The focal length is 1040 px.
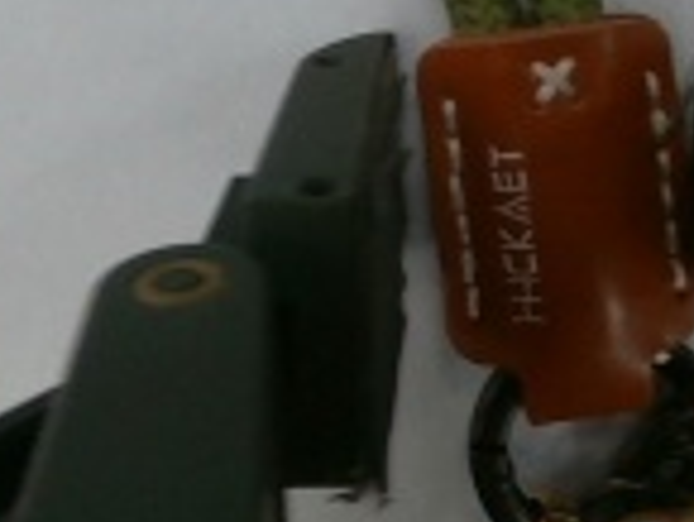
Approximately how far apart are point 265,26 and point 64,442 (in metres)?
0.059

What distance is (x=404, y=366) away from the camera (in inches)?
4.69

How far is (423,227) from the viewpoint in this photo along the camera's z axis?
0.104 meters

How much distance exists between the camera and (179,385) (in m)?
0.066

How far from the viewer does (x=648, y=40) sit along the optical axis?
0.091m

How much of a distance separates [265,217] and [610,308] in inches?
1.61

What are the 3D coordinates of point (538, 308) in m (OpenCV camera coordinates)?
(0.019, 0.005, 0.102)

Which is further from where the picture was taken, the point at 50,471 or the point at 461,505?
the point at 461,505

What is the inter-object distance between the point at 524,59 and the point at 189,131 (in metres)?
0.038

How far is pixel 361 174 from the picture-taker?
78mm

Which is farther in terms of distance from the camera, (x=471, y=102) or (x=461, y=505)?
(x=461, y=505)

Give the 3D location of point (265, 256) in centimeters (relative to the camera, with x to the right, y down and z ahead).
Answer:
(-0.5, -0.1, 7.6)

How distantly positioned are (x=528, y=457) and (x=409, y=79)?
0.045 metres

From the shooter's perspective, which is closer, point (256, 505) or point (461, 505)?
point (256, 505)

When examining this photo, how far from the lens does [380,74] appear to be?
3.75 inches

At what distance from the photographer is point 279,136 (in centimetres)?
8.3

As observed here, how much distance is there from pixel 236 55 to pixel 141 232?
23 mm

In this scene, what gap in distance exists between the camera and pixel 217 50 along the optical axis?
11.0 centimetres

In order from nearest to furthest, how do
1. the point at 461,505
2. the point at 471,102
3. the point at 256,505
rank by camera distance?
the point at 256,505
the point at 471,102
the point at 461,505

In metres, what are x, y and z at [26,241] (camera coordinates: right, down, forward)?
(-0.034, -0.003, 0.120)

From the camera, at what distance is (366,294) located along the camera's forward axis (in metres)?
0.078

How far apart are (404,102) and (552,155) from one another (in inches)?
0.70

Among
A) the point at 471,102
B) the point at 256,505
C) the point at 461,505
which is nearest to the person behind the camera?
the point at 256,505
